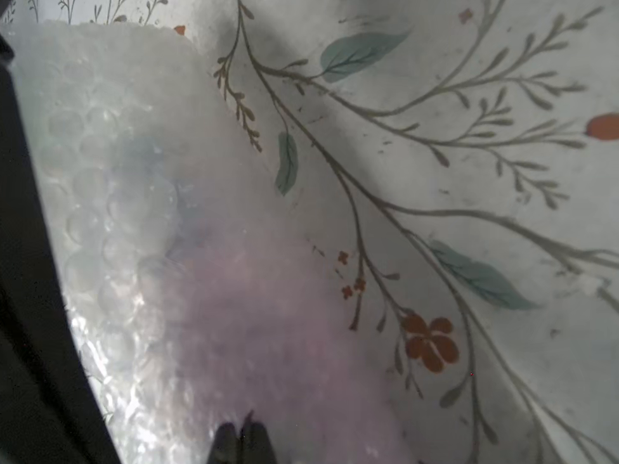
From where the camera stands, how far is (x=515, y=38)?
122 millimetres

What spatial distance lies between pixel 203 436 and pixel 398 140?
0.098m

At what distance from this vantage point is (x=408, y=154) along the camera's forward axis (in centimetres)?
13.5

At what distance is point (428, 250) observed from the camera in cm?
13.1

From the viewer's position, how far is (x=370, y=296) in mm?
139

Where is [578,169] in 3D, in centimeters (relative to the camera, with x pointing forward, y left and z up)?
(11.5, -6.4, 1.5)

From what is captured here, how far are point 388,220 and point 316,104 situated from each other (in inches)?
1.83

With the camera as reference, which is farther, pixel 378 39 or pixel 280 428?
pixel 378 39

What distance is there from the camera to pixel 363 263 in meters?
0.141

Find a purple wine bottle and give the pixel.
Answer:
(238,319)

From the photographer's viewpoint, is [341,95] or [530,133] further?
[341,95]

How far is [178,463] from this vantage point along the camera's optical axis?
0.379 ft

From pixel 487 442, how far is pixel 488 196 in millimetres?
60

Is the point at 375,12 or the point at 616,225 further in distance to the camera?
the point at 375,12

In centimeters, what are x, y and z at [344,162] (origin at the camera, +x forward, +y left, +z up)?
(14.6, -1.0, 2.2)

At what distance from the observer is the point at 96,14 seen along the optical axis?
23.1 centimetres

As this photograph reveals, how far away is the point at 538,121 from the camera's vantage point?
0.391ft

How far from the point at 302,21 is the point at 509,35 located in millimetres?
70
